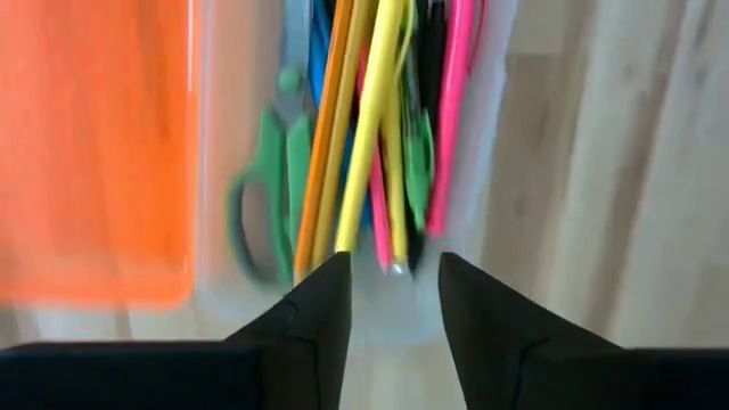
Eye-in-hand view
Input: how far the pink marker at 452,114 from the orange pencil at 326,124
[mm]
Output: 62 millimeters
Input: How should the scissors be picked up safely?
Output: Grip them by the green handles and keep the blades closed and pointed away from people.
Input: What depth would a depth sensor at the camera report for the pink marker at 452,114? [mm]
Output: 181 millimeters
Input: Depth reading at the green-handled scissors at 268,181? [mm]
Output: 187 millimeters
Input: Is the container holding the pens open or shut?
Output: Open
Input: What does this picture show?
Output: A robot's black gripper is over a clear container of colourful pens and green-handled scissors, with an orange item beside it on a wooden surface.
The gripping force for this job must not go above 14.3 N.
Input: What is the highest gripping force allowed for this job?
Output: The highest gripping force allowed is 14.3 N.
